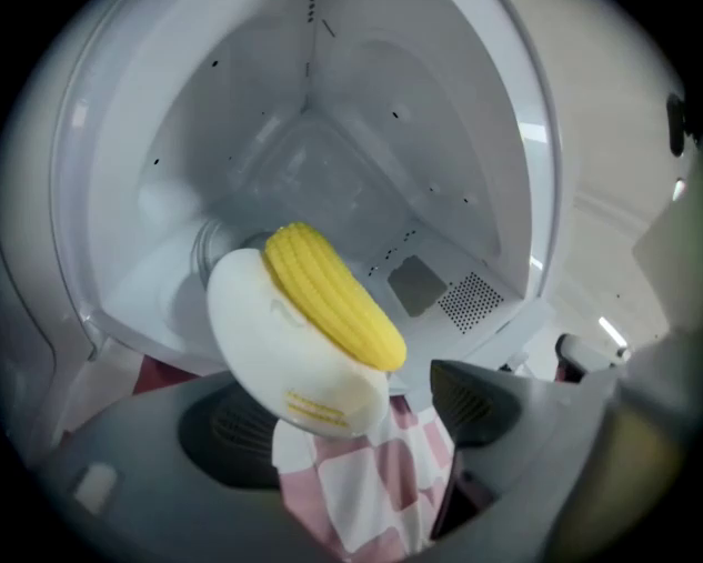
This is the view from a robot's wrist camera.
camera-to-spot at pixel [329, 134] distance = 21.7cm
camera-to-spot at pixel [414, 251] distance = 29.4cm
camera-to-spot at pixel [494, 359] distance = 16.7cm
camera-to-spot at pixel [441, 242] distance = 26.0cm
camera-to-spot at pixel [454, 347] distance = 17.4cm
